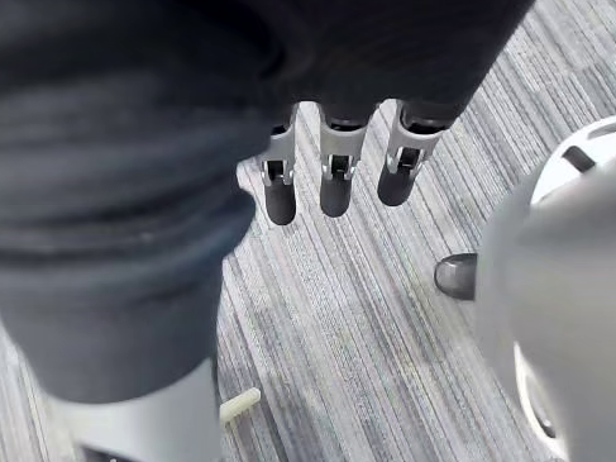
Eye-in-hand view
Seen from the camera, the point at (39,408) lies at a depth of 76.8 centimeters.
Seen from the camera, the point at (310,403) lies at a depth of 58.3 centimeters.
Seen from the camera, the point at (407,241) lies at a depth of 56.7 centimeters.
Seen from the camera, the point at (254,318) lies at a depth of 63.2 centimeters.
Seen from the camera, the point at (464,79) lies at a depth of 7.1 centimeters.
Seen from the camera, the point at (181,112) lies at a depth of 4.5 centimeters.
